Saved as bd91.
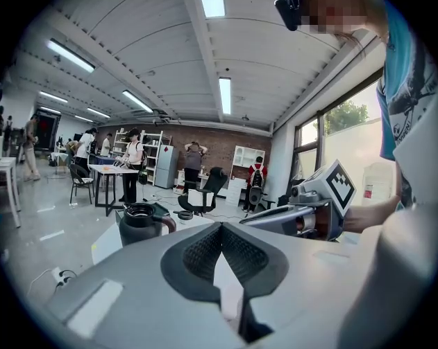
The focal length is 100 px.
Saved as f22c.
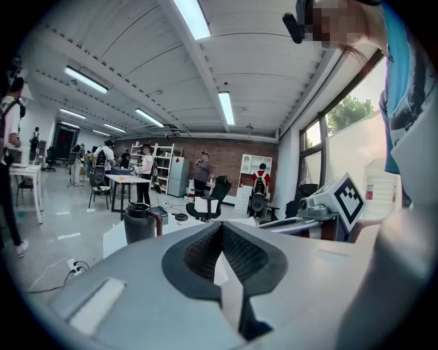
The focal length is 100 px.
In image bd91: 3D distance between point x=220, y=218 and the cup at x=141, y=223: 2.06 m.
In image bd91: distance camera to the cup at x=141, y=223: 0.23 m.
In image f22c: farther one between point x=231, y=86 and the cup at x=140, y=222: Point x=231, y=86.
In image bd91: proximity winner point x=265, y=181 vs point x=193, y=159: Point x=193, y=159.
